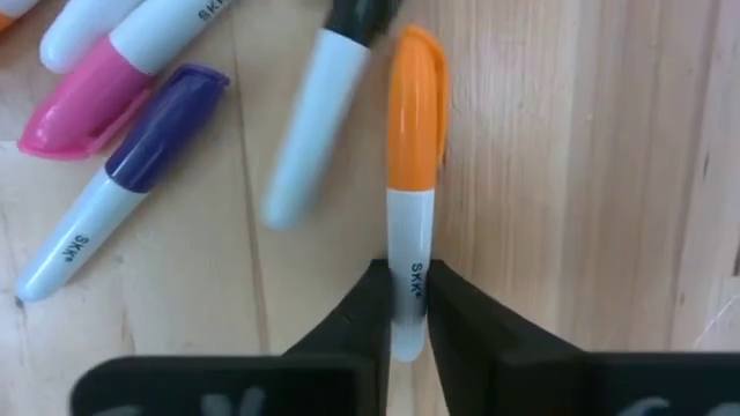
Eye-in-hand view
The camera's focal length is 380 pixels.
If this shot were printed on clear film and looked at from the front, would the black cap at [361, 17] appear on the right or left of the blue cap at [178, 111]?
right

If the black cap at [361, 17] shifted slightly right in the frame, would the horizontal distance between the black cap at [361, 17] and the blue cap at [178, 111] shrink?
no

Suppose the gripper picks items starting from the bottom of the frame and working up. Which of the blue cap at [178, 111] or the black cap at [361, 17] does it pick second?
the black cap

